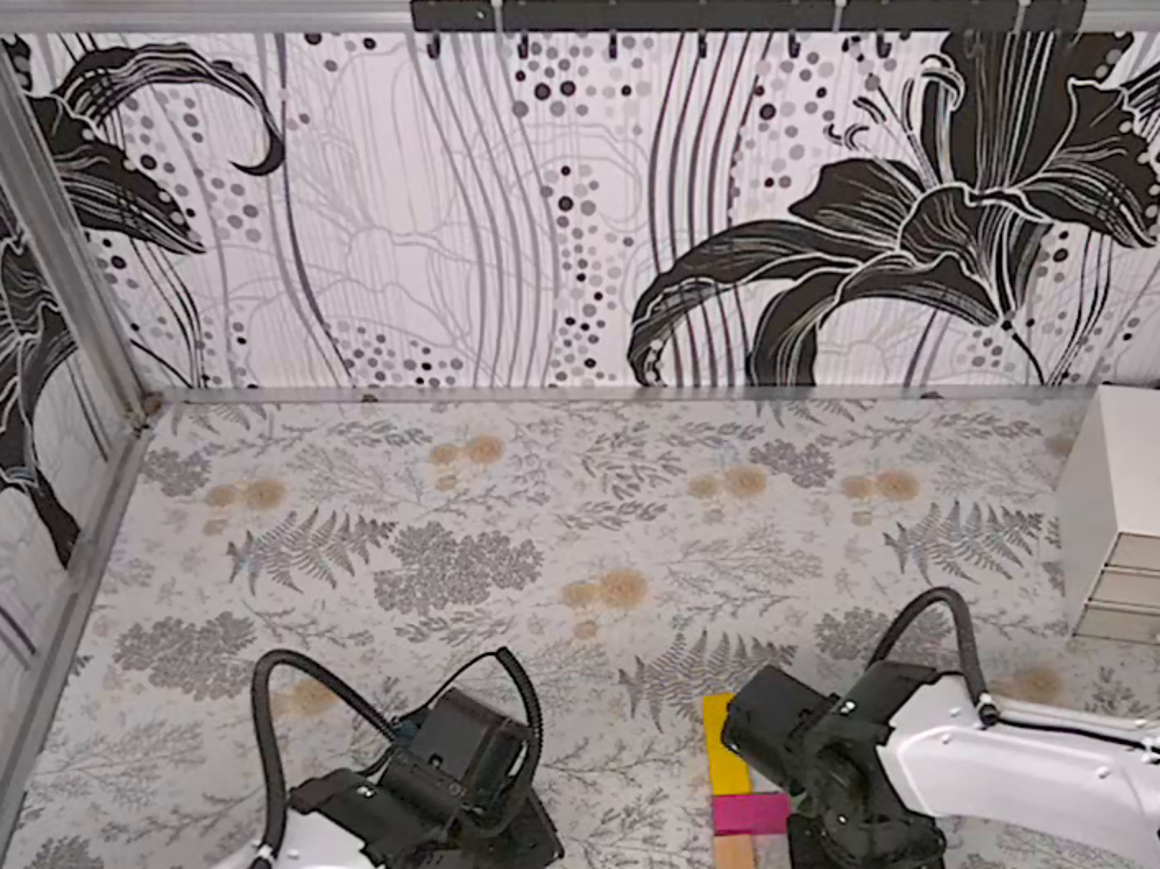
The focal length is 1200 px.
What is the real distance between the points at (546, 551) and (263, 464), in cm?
30.8
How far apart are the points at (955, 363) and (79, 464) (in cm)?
89.4
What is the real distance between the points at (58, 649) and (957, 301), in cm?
91.9
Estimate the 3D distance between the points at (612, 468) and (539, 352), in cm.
16.1
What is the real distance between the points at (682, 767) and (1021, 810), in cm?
41.1
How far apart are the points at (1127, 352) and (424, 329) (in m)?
0.72
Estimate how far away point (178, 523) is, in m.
1.14
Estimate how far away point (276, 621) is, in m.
1.06
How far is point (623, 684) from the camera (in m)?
1.02
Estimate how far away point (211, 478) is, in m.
1.18
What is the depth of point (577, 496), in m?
1.16
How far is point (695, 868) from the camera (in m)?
0.92
